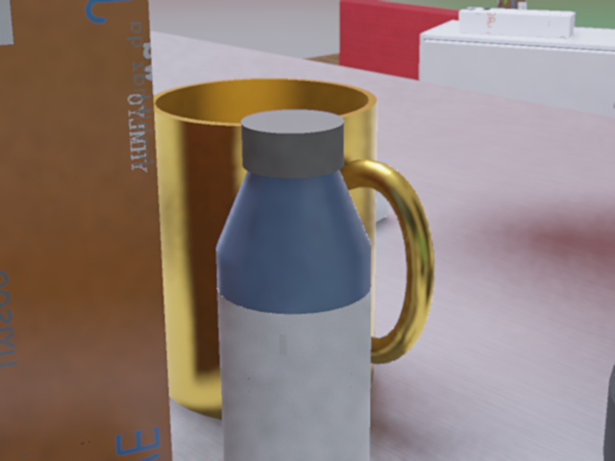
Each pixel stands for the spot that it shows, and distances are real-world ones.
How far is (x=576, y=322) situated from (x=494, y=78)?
139.9 centimetres

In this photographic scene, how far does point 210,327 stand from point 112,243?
8.6 centimetres

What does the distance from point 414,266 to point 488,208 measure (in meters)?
0.288

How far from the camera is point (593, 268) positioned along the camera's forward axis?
56.0cm

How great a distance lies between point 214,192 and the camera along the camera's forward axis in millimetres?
383

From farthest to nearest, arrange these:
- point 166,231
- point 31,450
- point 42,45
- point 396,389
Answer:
point 396,389 → point 166,231 → point 31,450 → point 42,45

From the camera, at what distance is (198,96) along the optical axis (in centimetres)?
44.3

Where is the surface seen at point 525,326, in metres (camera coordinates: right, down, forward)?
(0.097, 0.043, 0.492)

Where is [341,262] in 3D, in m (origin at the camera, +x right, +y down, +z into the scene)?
(0.010, 0.009, 0.316)

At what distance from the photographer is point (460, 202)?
0.669 meters

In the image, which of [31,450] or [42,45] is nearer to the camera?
[42,45]

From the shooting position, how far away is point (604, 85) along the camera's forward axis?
1.776 metres

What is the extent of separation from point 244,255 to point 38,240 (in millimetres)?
59

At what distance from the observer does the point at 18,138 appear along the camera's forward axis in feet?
0.997

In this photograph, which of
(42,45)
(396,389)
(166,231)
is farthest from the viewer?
(396,389)

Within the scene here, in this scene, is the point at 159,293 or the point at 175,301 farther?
the point at 175,301

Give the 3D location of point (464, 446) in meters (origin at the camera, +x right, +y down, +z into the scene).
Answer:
(0.056, 0.077, 0.393)

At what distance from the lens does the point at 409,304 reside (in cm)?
38.3

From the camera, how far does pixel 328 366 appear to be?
1.059ft

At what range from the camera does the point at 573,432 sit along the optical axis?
1.316ft

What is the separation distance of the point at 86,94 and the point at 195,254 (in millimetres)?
101

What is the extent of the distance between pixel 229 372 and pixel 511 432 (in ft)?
0.404

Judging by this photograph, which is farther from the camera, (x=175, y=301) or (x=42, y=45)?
(x=175, y=301)
